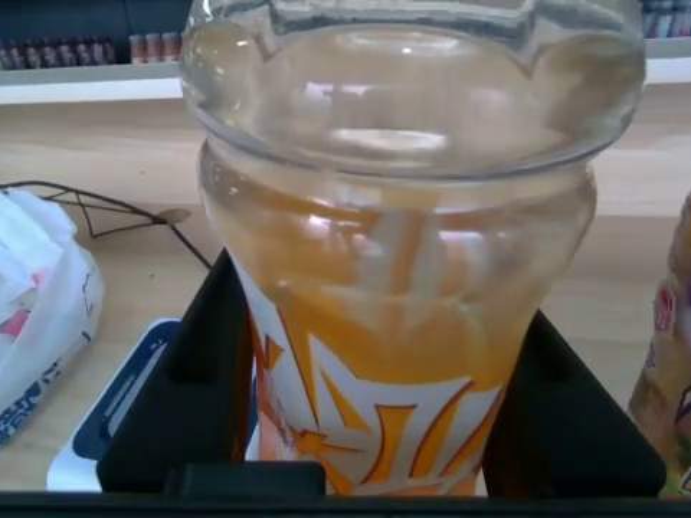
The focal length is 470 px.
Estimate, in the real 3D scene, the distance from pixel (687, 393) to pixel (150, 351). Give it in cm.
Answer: 25.7cm
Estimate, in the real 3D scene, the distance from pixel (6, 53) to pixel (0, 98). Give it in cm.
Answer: 180.1cm
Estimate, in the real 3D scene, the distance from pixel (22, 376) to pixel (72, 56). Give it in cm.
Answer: 198.5cm
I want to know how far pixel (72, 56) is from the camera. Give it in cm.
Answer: 182.8cm
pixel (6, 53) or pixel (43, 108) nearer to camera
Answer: pixel (43, 108)
